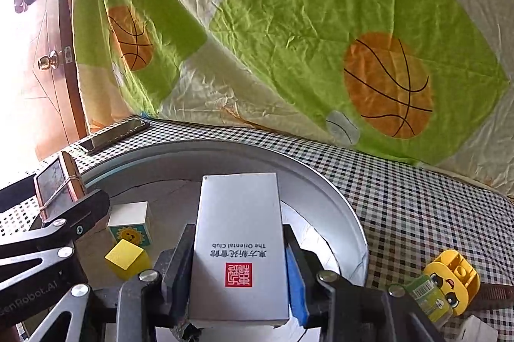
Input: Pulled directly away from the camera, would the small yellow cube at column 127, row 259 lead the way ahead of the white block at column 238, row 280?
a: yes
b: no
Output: a
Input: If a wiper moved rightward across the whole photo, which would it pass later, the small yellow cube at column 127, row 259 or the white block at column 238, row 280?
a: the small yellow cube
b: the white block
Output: b
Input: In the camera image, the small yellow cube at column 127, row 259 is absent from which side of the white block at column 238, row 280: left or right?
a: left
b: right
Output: b
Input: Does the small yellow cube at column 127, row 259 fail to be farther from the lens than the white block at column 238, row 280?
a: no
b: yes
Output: a
